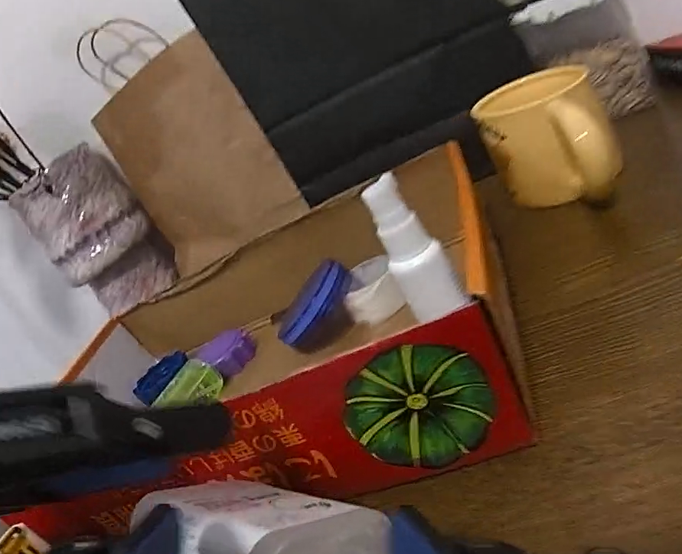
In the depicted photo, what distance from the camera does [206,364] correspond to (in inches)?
15.48

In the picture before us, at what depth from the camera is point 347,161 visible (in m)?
0.532

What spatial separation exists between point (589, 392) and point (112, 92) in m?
0.644

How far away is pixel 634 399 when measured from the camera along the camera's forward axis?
20.3cm

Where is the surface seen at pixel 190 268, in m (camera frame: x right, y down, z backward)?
(-0.180, -0.013, -0.674)

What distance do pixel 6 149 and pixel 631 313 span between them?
0.683m

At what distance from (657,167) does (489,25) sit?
0.610 ft

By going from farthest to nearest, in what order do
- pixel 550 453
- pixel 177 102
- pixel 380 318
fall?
pixel 177 102
pixel 380 318
pixel 550 453

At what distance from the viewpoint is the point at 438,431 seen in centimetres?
21.3

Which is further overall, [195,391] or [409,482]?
[195,391]

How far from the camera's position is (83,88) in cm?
65.2

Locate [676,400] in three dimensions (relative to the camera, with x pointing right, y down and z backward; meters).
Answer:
(0.131, 0.041, -0.190)

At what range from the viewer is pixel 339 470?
9.07 inches

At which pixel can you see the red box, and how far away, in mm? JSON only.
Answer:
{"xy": [406, 419], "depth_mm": 212}

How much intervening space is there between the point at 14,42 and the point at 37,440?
713 millimetres

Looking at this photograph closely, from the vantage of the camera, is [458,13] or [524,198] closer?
[524,198]

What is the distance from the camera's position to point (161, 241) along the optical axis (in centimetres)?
70.2

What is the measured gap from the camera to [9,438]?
0.123 meters
